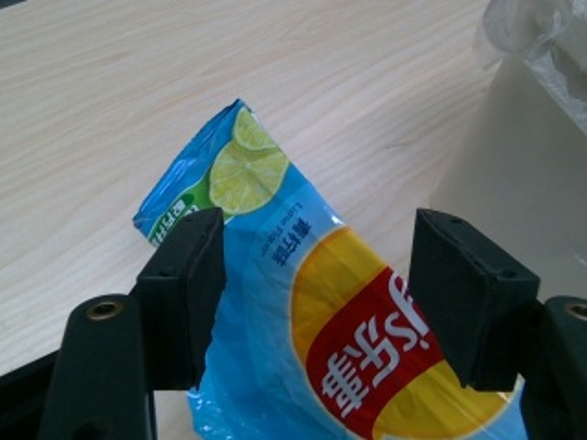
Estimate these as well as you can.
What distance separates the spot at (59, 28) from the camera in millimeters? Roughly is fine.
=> 329mm
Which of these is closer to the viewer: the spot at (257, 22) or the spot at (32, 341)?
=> the spot at (32, 341)
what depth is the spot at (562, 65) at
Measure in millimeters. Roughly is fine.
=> 117mm
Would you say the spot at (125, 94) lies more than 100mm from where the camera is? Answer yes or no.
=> yes
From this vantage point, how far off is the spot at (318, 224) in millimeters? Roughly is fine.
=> 141mm
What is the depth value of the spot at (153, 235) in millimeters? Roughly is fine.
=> 184mm
